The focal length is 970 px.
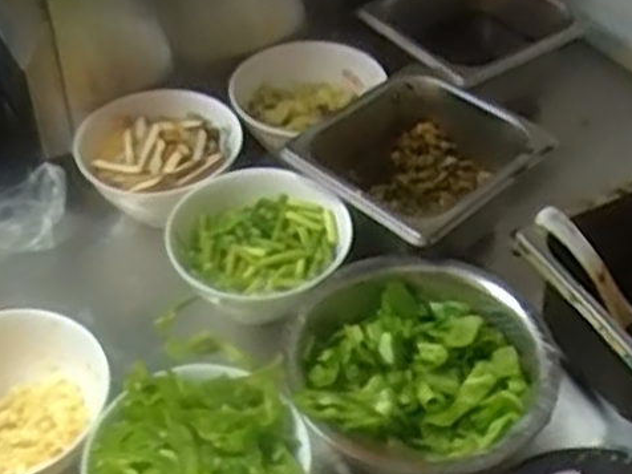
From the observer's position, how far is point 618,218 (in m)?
0.78

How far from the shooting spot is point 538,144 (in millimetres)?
807

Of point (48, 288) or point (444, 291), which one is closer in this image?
point (444, 291)

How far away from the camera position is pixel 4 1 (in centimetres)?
80.3

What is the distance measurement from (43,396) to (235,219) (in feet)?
0.68

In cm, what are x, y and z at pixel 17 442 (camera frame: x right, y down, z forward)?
(-21.1, 14.6, 67.8)

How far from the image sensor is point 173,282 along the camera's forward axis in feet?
2.68

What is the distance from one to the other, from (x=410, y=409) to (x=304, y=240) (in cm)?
17.3

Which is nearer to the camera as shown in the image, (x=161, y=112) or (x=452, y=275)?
(x=452, y=275)

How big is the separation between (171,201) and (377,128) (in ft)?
0.63

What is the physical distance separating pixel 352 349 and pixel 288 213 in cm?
15.3

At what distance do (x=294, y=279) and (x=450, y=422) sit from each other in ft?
0.54

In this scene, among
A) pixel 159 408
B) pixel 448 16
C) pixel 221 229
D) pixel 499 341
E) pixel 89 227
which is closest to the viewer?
pixel 159 408

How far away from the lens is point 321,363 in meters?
0.68

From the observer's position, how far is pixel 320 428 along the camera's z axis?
0.64 meters

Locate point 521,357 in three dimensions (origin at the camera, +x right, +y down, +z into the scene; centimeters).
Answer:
(14.5, 8.6, 69.7)

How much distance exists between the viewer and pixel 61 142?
0.90m

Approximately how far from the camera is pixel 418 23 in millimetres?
977

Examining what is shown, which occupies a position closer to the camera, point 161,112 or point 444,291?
point 444,291

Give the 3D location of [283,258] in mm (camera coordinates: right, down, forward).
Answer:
(-26, 17, 763)

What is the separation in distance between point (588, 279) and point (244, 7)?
421 millimetres

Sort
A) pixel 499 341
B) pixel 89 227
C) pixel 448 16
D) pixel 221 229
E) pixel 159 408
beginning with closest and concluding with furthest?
1. pixel 159 408
2. pixel 499 341
3. pixel 221 229
4. pixel 89 227
5. pixel 448 16

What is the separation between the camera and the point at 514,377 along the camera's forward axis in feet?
2.26
